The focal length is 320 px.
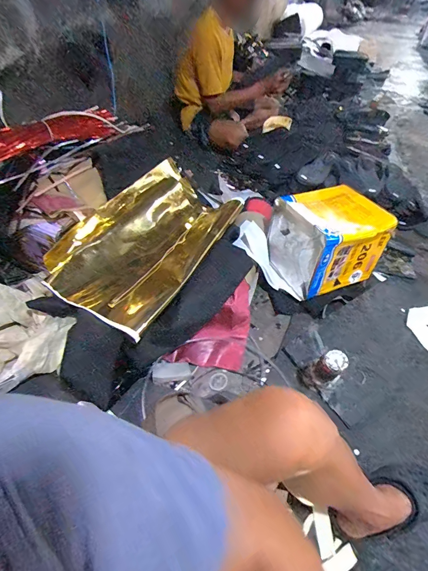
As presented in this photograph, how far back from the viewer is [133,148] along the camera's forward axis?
3.385ft

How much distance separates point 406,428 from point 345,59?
2.373 m

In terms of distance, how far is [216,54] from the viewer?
1362 mm

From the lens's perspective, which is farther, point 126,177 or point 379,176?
point 379,176

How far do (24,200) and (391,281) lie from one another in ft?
3.584

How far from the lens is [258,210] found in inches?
45.65

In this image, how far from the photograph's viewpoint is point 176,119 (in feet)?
4.901

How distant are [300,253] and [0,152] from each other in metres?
0.812

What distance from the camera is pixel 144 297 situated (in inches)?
31.64

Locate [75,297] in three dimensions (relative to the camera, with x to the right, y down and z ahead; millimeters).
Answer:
(-338, 29, 786)

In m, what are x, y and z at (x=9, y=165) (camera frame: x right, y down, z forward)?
(-0.528, -0.310, 0.834)

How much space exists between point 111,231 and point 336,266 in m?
0.641

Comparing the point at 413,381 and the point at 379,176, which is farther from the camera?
the point at 379,176

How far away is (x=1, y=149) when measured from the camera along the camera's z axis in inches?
29.81

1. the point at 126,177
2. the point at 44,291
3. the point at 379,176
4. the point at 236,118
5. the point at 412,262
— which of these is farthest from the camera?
the point at 236,118

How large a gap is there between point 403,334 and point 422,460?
33.6 cm

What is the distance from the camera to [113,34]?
2.350ft

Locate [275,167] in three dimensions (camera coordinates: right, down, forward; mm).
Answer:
(258, -497, 1357)

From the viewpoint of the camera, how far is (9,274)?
934 millimetres

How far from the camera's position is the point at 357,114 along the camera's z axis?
1.957 m

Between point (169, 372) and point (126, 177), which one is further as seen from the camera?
point (126, 177)

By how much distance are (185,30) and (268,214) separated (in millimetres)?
672

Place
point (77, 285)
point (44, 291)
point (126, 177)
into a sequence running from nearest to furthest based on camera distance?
point (77, 285), point (44, 291), point (126, 177)
